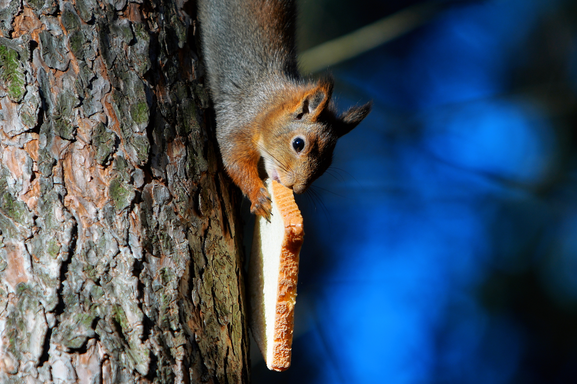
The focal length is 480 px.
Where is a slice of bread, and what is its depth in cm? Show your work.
Position in the image: (274, 277)
Edges: (271, 369), (280, 184)
Apparent size = √((280 - 271)² + (369 - 184)²) = 185 px
Physical size ≈ 10.5 cm
Depth = focal length · physical size / apparent size = 480 · 10.5 / 185 = 27.2 cm
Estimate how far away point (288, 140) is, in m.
0.334
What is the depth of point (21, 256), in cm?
23.5
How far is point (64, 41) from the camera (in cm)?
24.6
